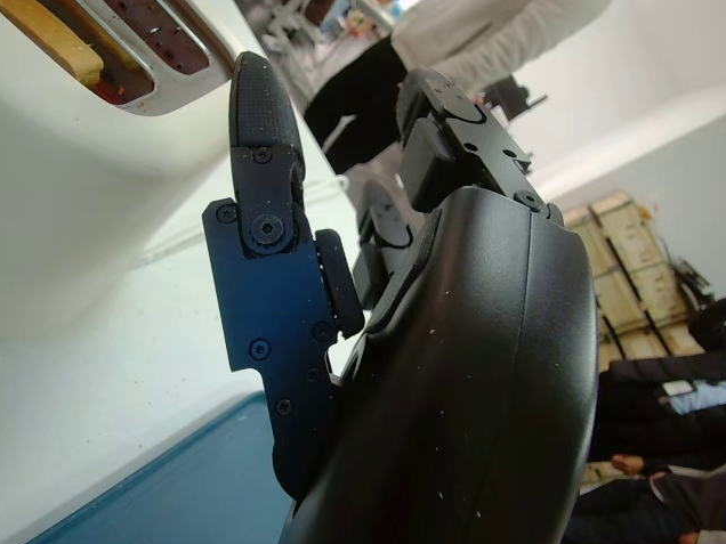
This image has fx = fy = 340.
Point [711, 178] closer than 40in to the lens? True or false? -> false
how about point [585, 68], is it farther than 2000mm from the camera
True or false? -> true
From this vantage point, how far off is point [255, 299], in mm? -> about 72mm
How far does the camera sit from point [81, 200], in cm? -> about 10.0cm
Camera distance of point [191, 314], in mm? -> about 258mm
